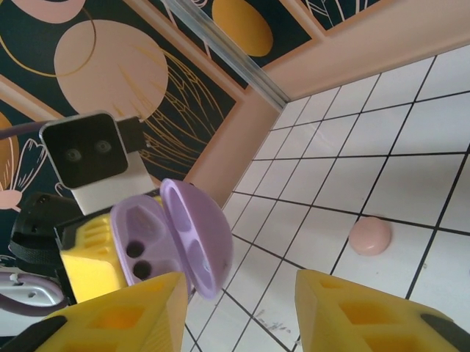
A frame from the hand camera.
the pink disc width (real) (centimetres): 5
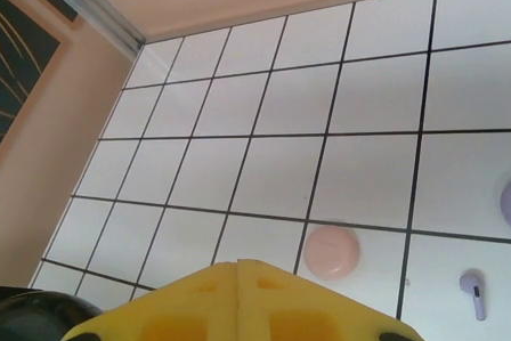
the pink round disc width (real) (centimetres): 5
